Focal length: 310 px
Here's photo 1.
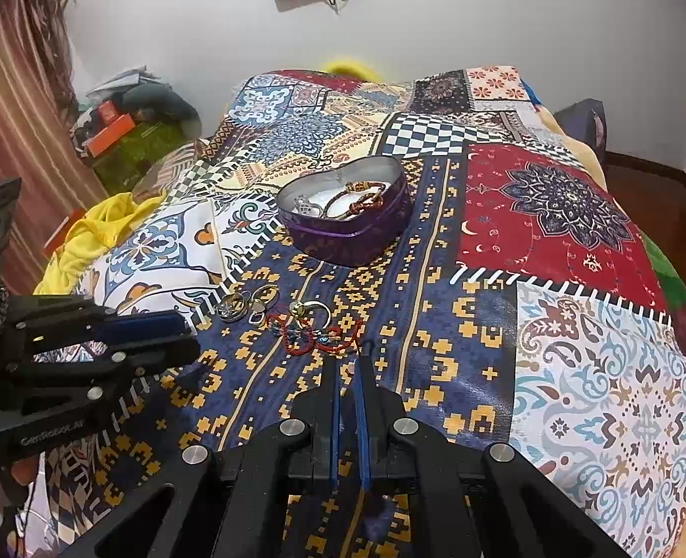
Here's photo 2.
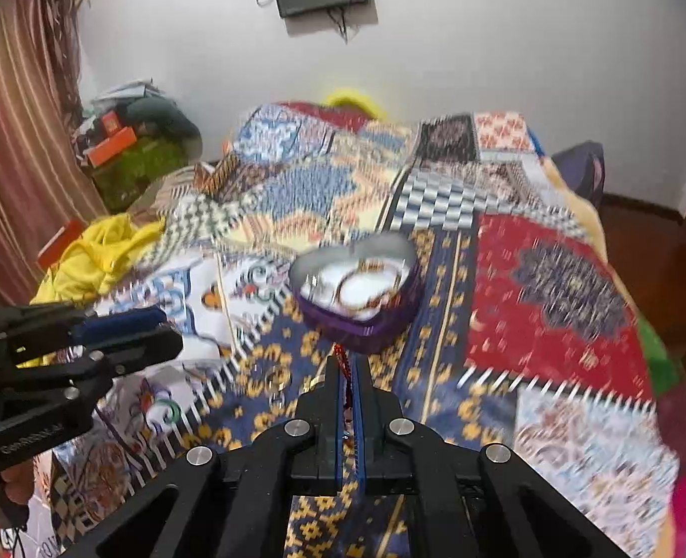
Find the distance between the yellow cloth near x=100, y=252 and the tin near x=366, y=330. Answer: 651 millimeters
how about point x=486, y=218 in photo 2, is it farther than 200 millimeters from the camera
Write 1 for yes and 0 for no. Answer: 1
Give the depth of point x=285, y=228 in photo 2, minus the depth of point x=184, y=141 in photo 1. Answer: -1257 millimeters
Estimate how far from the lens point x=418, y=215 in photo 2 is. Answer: 318 millimeters
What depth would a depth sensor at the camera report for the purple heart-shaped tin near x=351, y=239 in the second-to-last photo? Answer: 184 millimeters
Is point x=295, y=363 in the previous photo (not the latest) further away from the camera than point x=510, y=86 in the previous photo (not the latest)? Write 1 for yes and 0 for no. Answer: 0
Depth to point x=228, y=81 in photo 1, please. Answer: 1322 millimeters
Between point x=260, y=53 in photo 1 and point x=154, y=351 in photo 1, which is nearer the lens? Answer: point x=154, y=351 in photo 1
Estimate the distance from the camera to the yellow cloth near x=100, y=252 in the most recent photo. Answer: 527 millimeters
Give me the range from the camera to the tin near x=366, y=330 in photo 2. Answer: 187 millimeters
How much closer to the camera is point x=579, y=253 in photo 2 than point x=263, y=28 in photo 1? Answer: 848 millimeters
